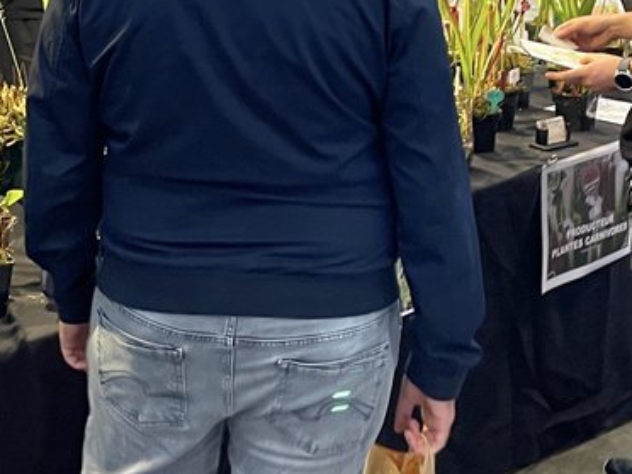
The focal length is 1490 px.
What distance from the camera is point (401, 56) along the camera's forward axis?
1.70 meters

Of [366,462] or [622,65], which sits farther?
[622,65]

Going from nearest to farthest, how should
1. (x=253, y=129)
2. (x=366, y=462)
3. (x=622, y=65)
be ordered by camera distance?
(x=253, y=129)
(x=366, y=462)
(x=622, y=65)

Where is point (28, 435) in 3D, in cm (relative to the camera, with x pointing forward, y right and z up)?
(214, -42, -29)

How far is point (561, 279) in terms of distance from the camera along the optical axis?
3044 millimetres

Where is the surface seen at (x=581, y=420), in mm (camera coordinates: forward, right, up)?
(3284, 560, -386)

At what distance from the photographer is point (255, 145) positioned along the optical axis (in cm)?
167

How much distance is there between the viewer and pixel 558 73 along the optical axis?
294cm

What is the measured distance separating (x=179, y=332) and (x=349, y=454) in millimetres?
271

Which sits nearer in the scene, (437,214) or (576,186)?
(437,214)

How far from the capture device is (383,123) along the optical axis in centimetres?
175

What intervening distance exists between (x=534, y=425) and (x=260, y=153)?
1.63m

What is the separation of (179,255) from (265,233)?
11cm

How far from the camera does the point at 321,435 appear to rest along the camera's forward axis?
71.8 inches

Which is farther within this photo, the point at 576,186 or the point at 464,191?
the point at 576,186

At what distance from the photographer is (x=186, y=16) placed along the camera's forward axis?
1.63m

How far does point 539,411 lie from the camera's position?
315 cm

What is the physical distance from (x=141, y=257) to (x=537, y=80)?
6.81ft

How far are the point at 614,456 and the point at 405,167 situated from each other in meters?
1.75

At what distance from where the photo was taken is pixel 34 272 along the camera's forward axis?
238 cm

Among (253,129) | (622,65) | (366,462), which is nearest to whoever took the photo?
(253,129)

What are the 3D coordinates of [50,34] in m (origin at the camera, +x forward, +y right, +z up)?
(1.72, -0.31, 0.24)

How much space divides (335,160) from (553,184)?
1.33m
